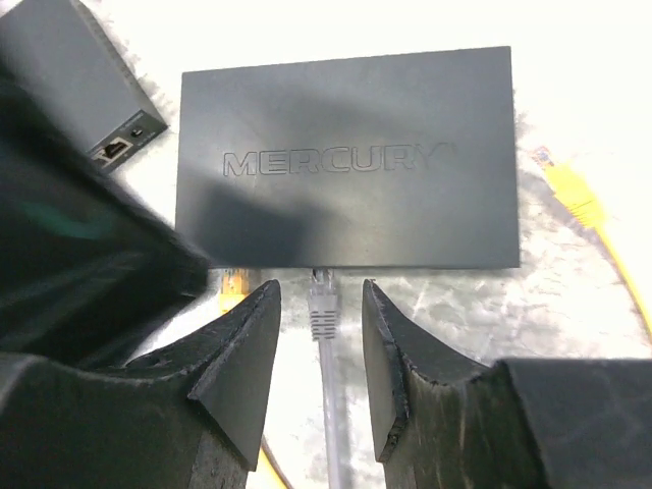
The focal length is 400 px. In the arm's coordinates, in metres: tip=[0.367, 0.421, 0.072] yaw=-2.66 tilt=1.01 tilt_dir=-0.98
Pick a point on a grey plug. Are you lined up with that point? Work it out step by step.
Grey plug: at (323, 300)
Spot straight below the gripper: (337, 291)
Gap right in the picture ≈ -0.006 m
Gap up in the picture ≈ -0.003 m
Picture right, in the arm's axes = (cos(yaw), sin(yaw)) = (cos(-2.66), sin(-2.66)) = (-0.886, -0.463)
Picture up, in the arm's axes = (-sin(yaw), cos(yaw)) = (0.463, -0.886)
Move = gap right × picture right + gap up × picture up = -0.006 × (-0.886, -0.463) + (-0.003) × (0.463, -0.886) = (0.004, 0.005) m
Target = tip + move = (0.367, 0.421) + (0.004, 0.005) = (0.371, 0.426) m
Length of the move = √(0.004² + 0.005²) = 0.006 m
Lined up (within 0.02 m)? 0.006 < 0.02, so yes
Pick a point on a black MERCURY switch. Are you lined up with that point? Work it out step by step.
Black MERCURY switch: at (346, 157)
Spot straight below the gripper: (337, 291)
Gap right in the picture ≈ 0.006 m
Gap up in the picture ≈ 0.061 m
Picture right, in the arm's axes = (cos(yaw), sin(yaw)) = (cos(-2.66), sin(-2.66)) = (-0.886, -0.463)
Picture up, in the arm's axes = (-sin(yaw), cos(yaw)) = (0.463, -0.886)
Move = gap right × picture right + gap up × picture up = 0.006 × (-0.886, -0.463) + 0.061 × (0.463, -0.886) = (0.023, -0.057) m
Target = tip + move = (0.367, 0.421) + (0.023, -0.057) = (0.390, 0.364) m
Length of the move = √(0.023² + (-0.057)²) = 0.061 m
Lined up (within 0.02 m)? 0.061 ≥ 0.02, so no
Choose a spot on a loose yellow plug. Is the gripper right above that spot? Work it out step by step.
Loose yellow plug: at (565, 187)
Spot straight below the gripper: (337, 291)
Gap right in the picture ≈ 0.097 m
Gap up in the picture ≈ 0.042 m
Picture right, in the arm's axes = (cos(yaw), sin(yaw)) = (cos(-2.66), sin(-2.66)) = (-0.886, -0.463)
Picture up, in the arm's axes = (-sin(yaw), cos(yaw)) = (0.463, -0.886)
Move = gap right × picture right + gap up × picture up = 0.097 × (-0.886, -0.463) + 0.042 × (0.463, -0.886) = (-0.066, -0.082) m
Target = tip + move = (0.367, 0.421) + (-0.066, -0.082) = (0.301, 0.339) m
Length of the move = √((-0.066)² + (-0.082)²) = 0.105 m
Lined up (within 0.02 m)? 0.105 ≥ 0.02, so no
